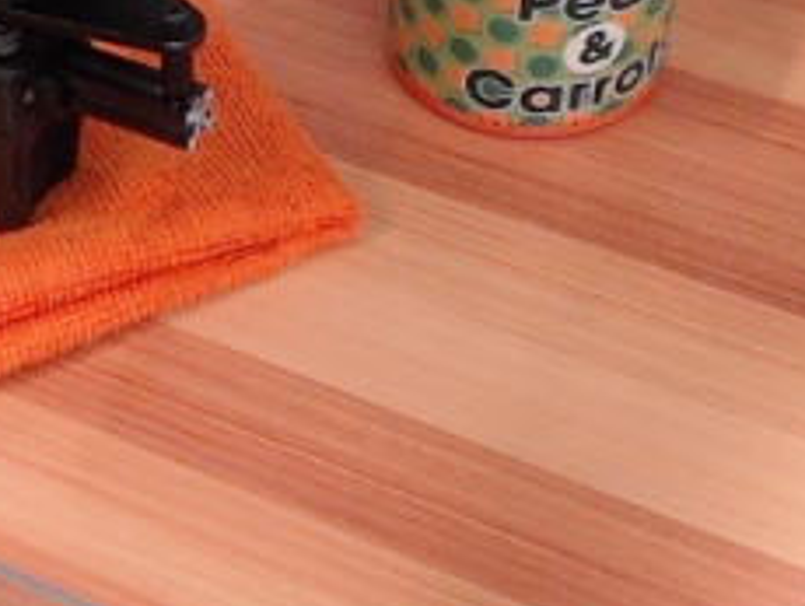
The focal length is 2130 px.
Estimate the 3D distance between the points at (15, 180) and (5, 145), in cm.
1.0
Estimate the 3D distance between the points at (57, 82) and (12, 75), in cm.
1.1
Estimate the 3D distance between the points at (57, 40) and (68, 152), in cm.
4.6
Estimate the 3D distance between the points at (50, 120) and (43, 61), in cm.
1.4
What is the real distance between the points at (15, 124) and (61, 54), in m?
0.02
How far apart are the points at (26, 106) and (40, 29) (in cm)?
1.6
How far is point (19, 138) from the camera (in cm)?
43.8
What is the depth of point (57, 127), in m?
0.44
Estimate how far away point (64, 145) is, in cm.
46.7
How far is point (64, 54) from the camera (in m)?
0.43
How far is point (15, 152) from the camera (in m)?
0.44
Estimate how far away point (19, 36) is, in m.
0.43
